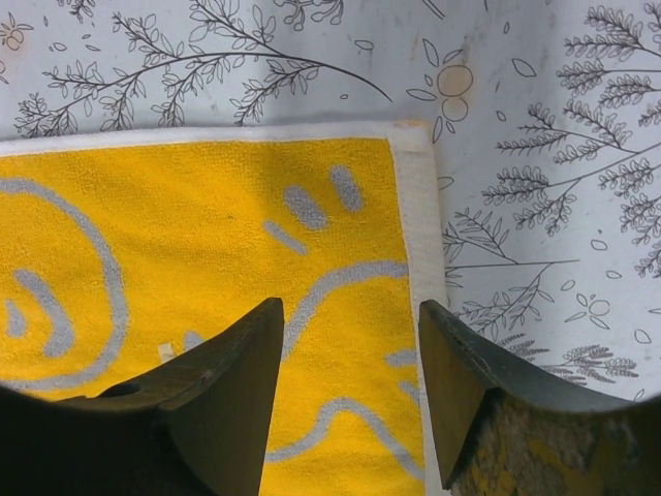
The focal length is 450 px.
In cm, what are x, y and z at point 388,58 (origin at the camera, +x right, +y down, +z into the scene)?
(2.1, -6.9, 16.3)

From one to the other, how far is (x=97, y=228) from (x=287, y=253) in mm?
89

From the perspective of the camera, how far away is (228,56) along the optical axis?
0.17m

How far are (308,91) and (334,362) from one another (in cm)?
12.3

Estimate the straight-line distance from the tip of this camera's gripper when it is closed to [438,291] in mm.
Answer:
61

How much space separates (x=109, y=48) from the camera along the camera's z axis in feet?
0.59

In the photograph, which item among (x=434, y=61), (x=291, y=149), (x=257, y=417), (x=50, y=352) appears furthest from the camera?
(x=50, y=352)

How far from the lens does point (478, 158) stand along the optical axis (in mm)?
171

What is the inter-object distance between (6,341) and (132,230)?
0.11 meters

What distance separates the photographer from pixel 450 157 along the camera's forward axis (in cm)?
17.3

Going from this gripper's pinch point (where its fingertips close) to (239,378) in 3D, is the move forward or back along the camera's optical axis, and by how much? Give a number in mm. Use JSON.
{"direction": "back", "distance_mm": 58}

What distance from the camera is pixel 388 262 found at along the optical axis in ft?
0.63

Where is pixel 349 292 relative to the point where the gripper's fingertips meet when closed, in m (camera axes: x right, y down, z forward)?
(0.002, 0.001, 0.052)

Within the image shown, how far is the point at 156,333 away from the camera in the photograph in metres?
0.23

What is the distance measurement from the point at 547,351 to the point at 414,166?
0.342ft

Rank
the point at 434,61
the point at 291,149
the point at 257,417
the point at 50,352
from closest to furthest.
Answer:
the point at 257,417 → the point at 434,61 → the point at 291,149 → the point at 50,352

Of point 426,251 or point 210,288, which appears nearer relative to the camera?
point 426,251

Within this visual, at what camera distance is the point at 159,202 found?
0.653 ft

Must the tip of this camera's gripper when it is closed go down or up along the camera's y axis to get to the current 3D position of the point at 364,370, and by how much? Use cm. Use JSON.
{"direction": "down", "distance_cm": 4.0}

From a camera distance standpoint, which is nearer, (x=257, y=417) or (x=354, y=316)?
(x=257, y=417)

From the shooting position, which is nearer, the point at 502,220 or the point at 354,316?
the point at 502,220

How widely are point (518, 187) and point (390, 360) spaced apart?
3.80 inches

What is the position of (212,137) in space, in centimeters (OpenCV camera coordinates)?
(-4.8, -4.5, 18.5)

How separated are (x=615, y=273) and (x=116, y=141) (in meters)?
0.21

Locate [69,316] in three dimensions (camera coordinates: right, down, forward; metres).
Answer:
(-0.131, 0.035, 0.230)

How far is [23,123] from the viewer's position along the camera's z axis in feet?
0.65

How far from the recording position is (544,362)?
0.652 feet
